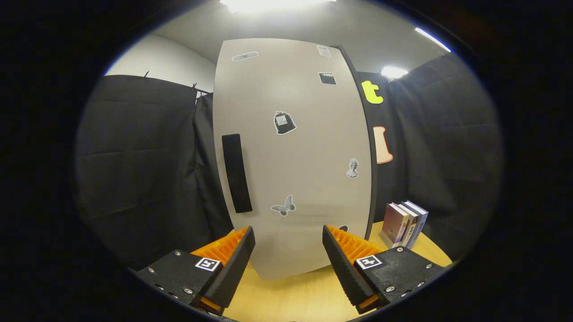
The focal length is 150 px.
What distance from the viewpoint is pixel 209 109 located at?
3.263 feet

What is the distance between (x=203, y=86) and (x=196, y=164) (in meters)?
0.95

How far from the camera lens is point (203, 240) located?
2.621 feet

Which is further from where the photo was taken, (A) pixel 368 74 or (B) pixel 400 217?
(A) pixel 368 74

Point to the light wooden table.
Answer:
[295,297]

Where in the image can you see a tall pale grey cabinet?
(291, 148)

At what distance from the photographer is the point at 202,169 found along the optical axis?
3.053 feet

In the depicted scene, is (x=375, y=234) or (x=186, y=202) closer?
(x=375, y=234)

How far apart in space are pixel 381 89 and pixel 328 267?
4.877 feet

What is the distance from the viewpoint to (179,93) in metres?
0.79

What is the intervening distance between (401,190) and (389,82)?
3.700 ft

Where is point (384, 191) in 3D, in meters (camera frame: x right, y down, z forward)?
(0.696, 0.210, 0.911)

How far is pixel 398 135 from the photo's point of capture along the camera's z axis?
0.91 metres

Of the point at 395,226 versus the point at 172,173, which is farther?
the point at 172,173

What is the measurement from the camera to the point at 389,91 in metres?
0.92

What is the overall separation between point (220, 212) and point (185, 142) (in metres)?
0.65

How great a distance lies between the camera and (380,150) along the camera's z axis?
91.9cm

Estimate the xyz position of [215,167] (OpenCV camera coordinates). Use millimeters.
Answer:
(-528, 9, 933)

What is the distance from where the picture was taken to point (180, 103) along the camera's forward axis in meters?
0.82

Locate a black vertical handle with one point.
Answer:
[236, 173]
